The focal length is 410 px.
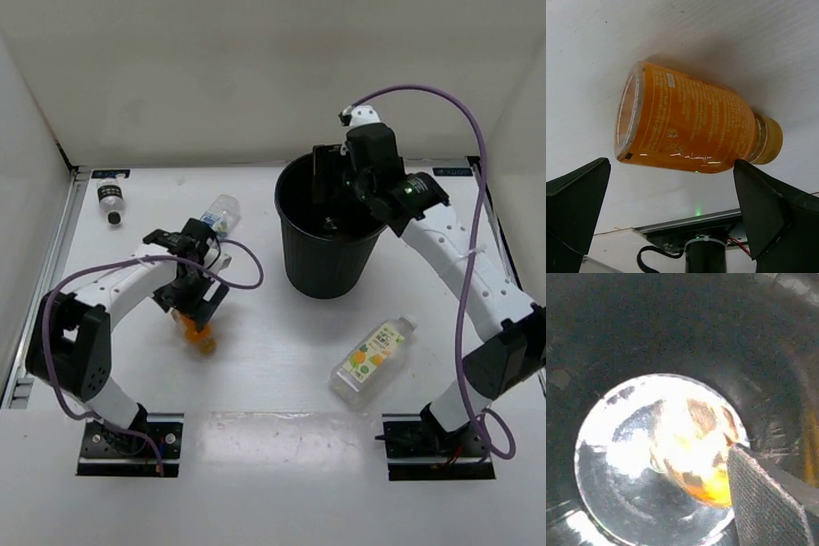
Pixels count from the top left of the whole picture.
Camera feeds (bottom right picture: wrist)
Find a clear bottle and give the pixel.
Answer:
(660, 461)

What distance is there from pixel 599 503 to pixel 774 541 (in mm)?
314

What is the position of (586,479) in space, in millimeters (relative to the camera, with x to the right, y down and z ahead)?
(-93, 68, 394)

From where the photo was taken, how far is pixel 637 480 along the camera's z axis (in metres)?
0.395

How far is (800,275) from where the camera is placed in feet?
0.619

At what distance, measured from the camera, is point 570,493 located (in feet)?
1.208

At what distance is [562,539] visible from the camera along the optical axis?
31.8 centimetres

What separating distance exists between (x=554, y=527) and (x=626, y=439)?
0.112 m

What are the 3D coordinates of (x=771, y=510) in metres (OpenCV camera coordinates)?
(0.021, 0.025, 0.104)

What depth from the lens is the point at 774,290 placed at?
212mm

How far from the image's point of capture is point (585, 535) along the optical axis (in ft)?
1.153

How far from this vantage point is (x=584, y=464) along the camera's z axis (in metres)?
0.394

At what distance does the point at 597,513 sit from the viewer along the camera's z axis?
1.285 feet

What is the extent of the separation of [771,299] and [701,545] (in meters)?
0.245
